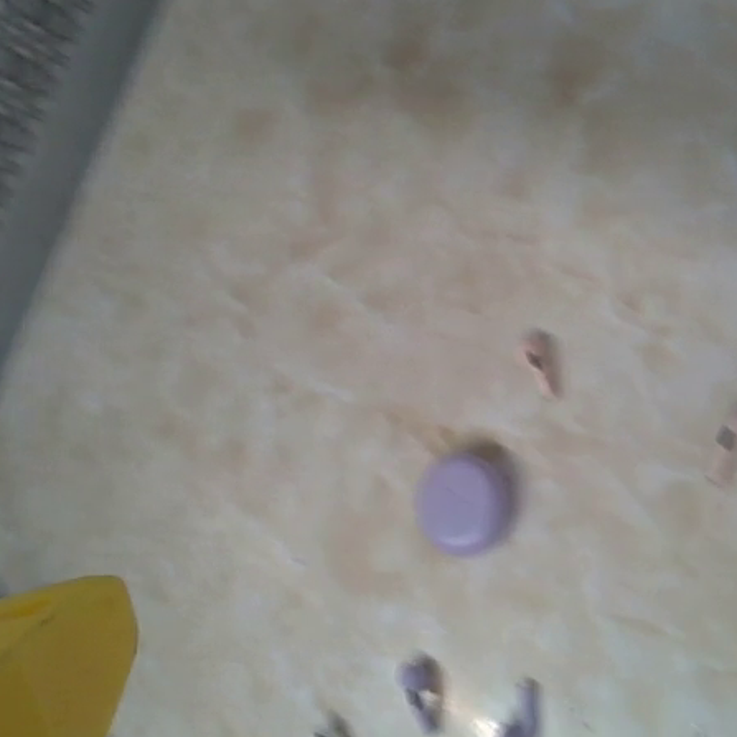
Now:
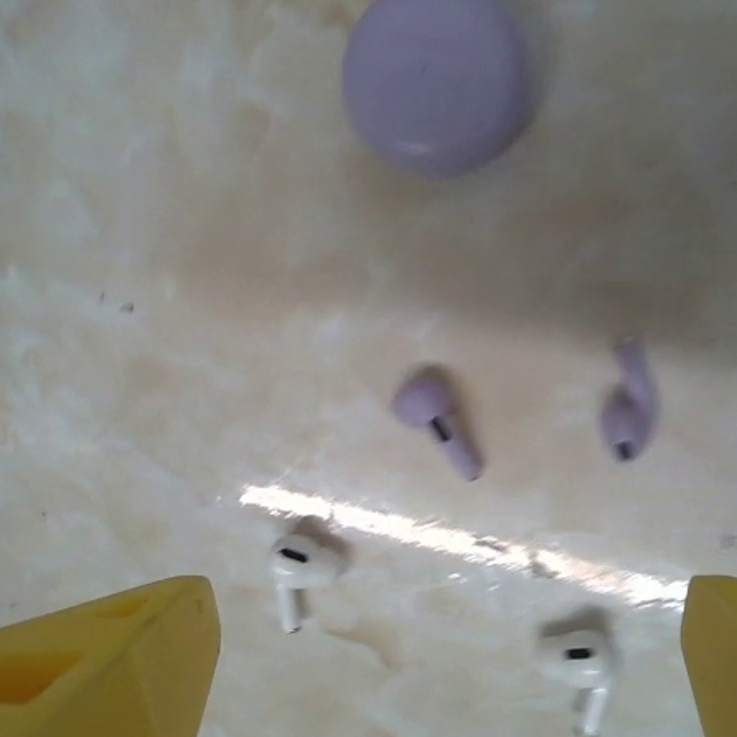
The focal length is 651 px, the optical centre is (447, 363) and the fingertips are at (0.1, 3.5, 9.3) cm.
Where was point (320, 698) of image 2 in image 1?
out of view
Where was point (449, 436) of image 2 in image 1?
[419, 704]
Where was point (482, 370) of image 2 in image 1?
[454, 671]
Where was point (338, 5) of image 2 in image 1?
[434, 442]
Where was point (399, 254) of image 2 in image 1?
[431, 585]
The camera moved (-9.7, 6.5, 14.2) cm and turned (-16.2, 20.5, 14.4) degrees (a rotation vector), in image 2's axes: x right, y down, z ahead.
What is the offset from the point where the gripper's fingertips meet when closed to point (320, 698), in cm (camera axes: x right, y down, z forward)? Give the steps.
Match in image 1: out of view, so can't triangulate
Depth by eye ≈ 21.1 cm
Right of the camera = (x − centre x) × depth / focal length = (320 − 447) × 21.1 / 651 = -4.1 cm
Down from the camera = (y − centre y) × depth / focal length = (698 − 363) × 21.1 / 651 = 10.9 cm
Offset = (right, down, depth) − fingertips = (-4.1, 10.9, 21.1) − (0.1, 3.5, 9.3) = (-4.2, 7.4, 11.8) cm
Between the fingers? no
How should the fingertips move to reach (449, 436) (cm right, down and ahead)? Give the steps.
Match in image 1: (419, 704)
Lens distortion: small
Without the rotation = (419, 704) rotated by (16.2, -20.5, -14.4) degrees = (251, 533)
Shift in x = 251 − 449 = -198 px
Pixels from centre = 251 − 447 = -196 px
Depth = (focal length × move right − pixels from centre × move ahead) / shift = (651 × (-9.7) − (-196) × 14.2) / (-198) = (-6314.7 − (-2783.2)) / (-198) = -3531.5 / (-198) = 17.8 cm
Right of the camera = (x − centre x) × depth / focal length = (449 − 447) × 17.8 / 651 = 0.1 cm
Down from the camera = (y − centre y) × depth / focal length = (436 − 363) × 17.8 / 651 = 2.0 cm
Offset = (right, down, depth) − fingertips = (0.1, 2.0, 17.8) − (0.1, 3.5, 9.3) = (0.0, -1.5, 8.5) cm
Between the fingers? no
